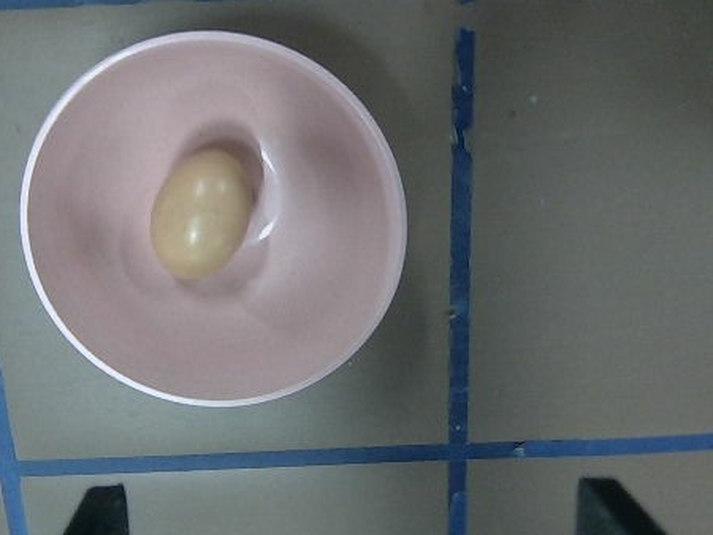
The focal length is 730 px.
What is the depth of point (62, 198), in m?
0.306
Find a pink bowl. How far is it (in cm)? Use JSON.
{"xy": [251, 333], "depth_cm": 33.5}
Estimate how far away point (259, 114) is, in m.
0.330
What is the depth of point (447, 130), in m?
0.344
